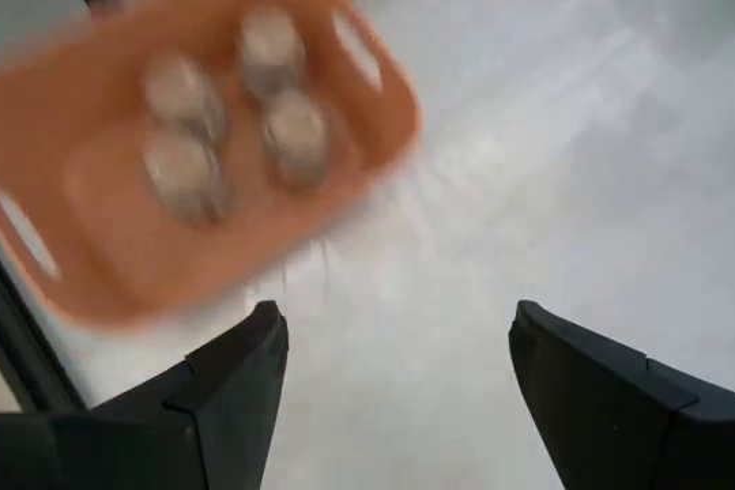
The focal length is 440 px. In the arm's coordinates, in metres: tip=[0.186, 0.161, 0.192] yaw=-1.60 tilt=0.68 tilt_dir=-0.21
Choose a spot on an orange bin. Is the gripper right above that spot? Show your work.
Orange bin: at (45, 127)
Spot straight below the gripper: (334, 367)
Offset right in the image ≈ -0.171 m
Offset up in the image ≈ 0.127 m
Image right, in the arm's axes = (cos(yaw), sin(yaw)) = (cos(-1.60), sin(-1.60)) = (-0.029, -1.000)
Image up, in the arm's axes = (-sin(yaw), cos(yaw)) = (1.000, -0.029)
Move = offset right * image right + offset up * image up = -0.171 * (-0.029, -1.000) + 0.127 * (1.000, -0.029) = (0.132, 0.167) m
New position = tip + move = (0.186, 0.161) + (0.132, 0.167) = (0.318, 0.328) m
Length of the move = sqrt(0.132^2 + 0.167^2) = 0.213 m
Lined up (within 0.02 m)? 0.213 >= 0.02, so no
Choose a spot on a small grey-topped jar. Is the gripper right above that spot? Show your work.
Small grey-topped jar: at (268, 42)
Spot straight below the gripper: (334, 367)
Offset right in the image ≈ -0.047 m
Offset up in the image ≈ 0.175 m
Image right, in the arm's axes = (cos(yaw), sin(yaw)) = (cos(-1.60), sin(-1.60)) = (-0.029, -1.000)
Image up, in the arm's axes = (-sin(yaw), cos(yaw)) = (1.000, -0.029)
Move = offset right * image right + offset up * image up = -0.047 * (-0.029, -1.000) + 0.175 * (1.000, -0.029) = (0.176, 0.042) m
New position = tip + move = (0.186, 0.161) + (0.176, 0.042) = (0.362, 0.203) m
Length of the move = sqrt(0.176^2 + 0.042^2) = 0.181 m
Lined up (within 0.02 m)? 0.181 >= 0.02, so no
